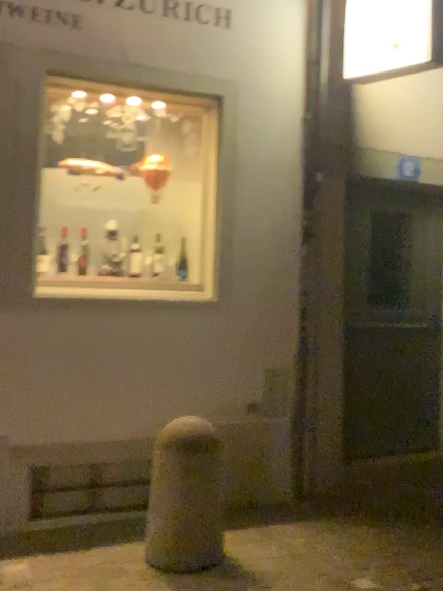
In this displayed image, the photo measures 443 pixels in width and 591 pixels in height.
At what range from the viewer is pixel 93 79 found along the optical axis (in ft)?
15.6

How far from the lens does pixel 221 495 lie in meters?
5.02

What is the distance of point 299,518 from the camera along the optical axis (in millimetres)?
5002

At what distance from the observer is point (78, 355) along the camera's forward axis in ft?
15.6

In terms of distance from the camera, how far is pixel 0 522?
183 inches

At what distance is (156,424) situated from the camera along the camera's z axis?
195 inches

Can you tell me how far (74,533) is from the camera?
15.2 ft

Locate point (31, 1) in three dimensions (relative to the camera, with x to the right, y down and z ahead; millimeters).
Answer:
(-1057, -1630, 4578)

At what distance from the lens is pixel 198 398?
5049 millimetres

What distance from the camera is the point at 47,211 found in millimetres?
4849
